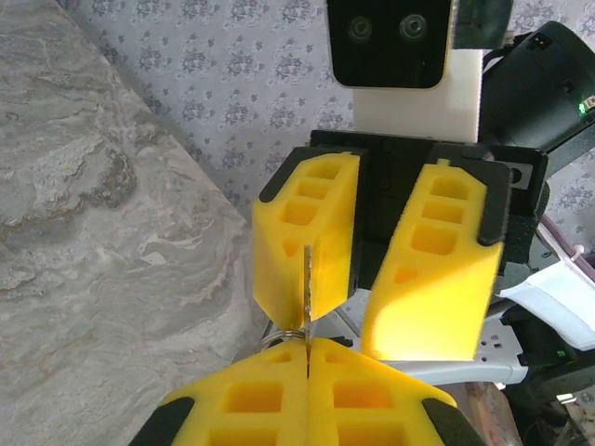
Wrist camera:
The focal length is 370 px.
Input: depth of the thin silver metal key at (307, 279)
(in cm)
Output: approx. 8.8cm
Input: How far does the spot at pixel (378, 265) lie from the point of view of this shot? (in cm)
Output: approx. 15.7cm
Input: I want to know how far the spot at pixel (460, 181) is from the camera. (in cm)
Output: approx. 11.0cm
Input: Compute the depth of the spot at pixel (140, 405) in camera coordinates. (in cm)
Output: approx. 37.7cm
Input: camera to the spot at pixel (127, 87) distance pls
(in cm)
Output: approx. 62.0cm
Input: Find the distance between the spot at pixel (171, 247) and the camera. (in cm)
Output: approx. 51.9cm
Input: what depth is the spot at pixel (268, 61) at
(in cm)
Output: approx. 62.2cm
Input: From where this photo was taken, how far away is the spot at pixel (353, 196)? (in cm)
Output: approx. 13.0cm
